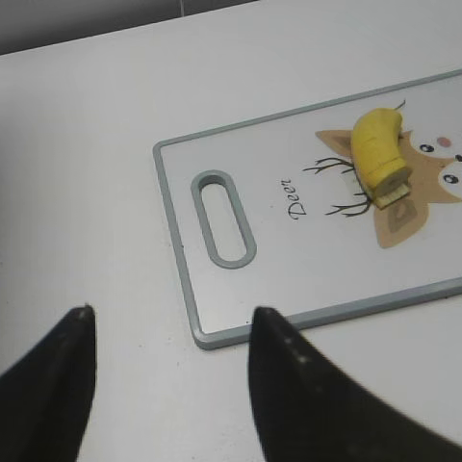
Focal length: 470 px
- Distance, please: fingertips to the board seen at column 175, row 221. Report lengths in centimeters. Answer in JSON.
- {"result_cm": 29.2}
